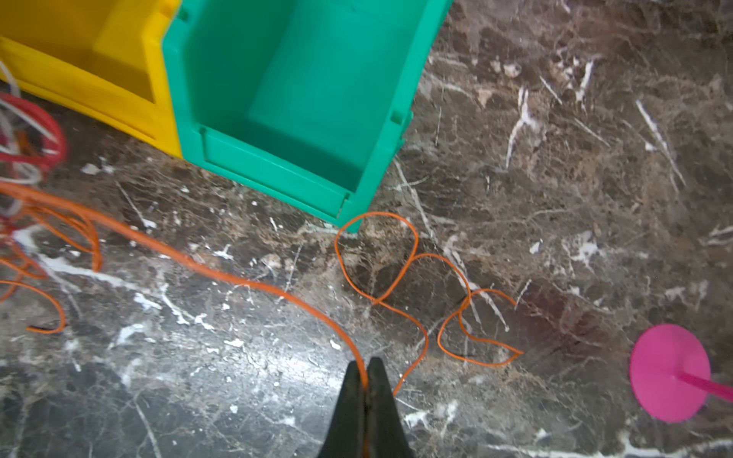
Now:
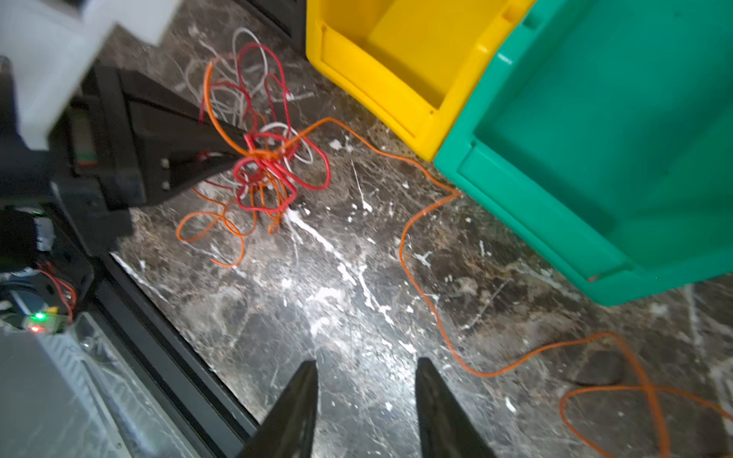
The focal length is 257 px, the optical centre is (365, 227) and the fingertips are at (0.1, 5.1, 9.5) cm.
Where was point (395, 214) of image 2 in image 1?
[183, 221]
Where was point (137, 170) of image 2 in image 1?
out of view
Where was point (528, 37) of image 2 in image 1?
[185, 27]
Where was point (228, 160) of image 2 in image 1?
out of view
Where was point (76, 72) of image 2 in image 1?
out of view
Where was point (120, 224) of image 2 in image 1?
out of view
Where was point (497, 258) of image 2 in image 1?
[288, 227]
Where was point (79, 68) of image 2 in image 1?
out of view
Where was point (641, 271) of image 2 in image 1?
[353, 197]
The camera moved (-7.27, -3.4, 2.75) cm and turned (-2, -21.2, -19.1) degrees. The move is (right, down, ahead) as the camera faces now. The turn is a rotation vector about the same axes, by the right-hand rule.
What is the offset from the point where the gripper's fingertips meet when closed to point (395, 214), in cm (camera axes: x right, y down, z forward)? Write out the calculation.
Match in image 1: (183, 221)
Lens distortion: small
Corrected for the turn = (183, 221) rotated by (2, 21.2, 19.1) degrees = (309, 178)
Parallax in x = 309 - 395 = -86 px
Pixels from centre = 309 - 365 = -56 px
Depth = (focal length * move right - pixels from centre * move ahead) / parallax = (257 * (-7.27) - (-56) * 2.75) / (-86) = (-1868.39 - (-154)) / (-86) = -1714.39 / (-86) = 19.9 cm
Right of the camera = (x - centre x) * depth / focal length = (395 - 365) * 19.9 / 257 = 2.3 cm
Down from the camera = (y - centre y) * depth / focal length = (214 - 227) * 19.9 / 257 = -1.0 cm
Offset = (right, down, depth) - fingertips = (2.3, -1.0, 19.9) - (0.1, 5.1, 9.5) = (2.2, -6.1, 10.4) cm
Is that point where the fingertips would close? no
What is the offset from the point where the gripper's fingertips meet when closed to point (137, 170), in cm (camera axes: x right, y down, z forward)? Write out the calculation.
Match in image 1: out of view, so can't triangulate
Estimated depth: about 12.3 cm
Right of the camera: about -11.0 cm
Down from the camera: about -2.6 cm
Offset = (right, down, depth) - fingertips = (-11.0, -2.6, 12.3) - (0.1, 5.1, 9.5) = (-11.1, -7.7, 2.8) cm
Is that point where the fingertips would close? no
